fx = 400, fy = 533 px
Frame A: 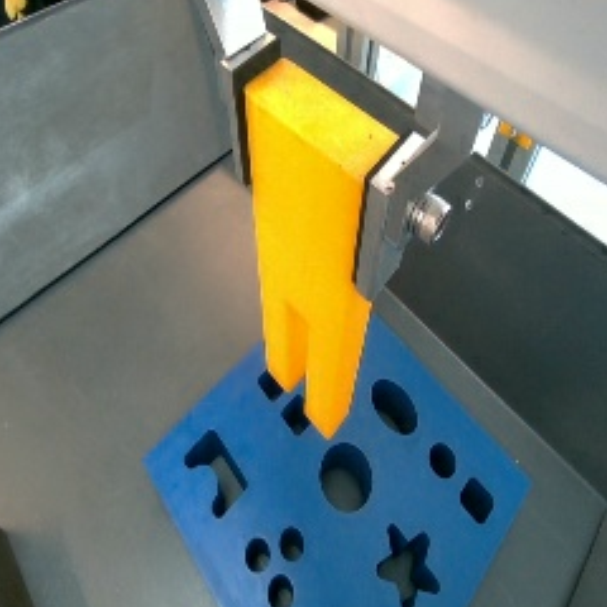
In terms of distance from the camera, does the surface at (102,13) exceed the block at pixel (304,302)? Yep.
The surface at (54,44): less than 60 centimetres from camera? Yep.
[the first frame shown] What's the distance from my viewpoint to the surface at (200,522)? 30.2 centimetres.
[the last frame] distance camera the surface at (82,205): 47.3 centimetres.
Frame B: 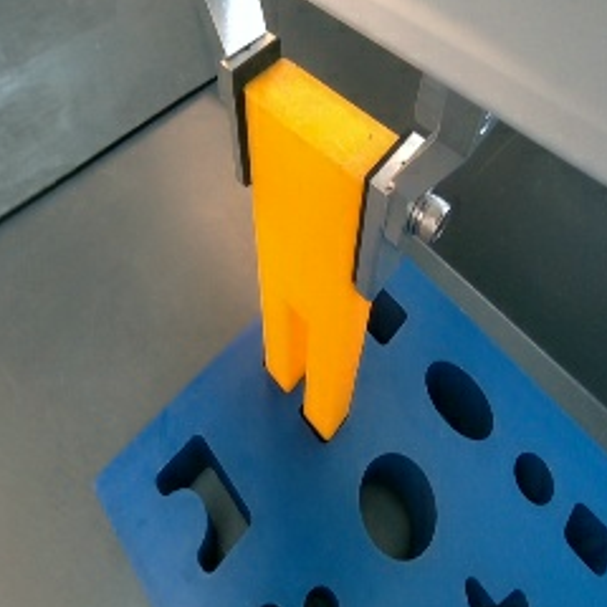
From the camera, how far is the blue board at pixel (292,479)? 22.0 centimetres.
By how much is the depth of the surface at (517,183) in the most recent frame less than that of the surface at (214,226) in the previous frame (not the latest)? 21.0 centimetres.
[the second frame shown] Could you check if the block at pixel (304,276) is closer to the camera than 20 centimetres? Yep.
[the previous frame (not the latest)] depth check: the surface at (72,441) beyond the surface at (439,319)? Nope.
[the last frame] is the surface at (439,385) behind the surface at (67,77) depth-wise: Nope.
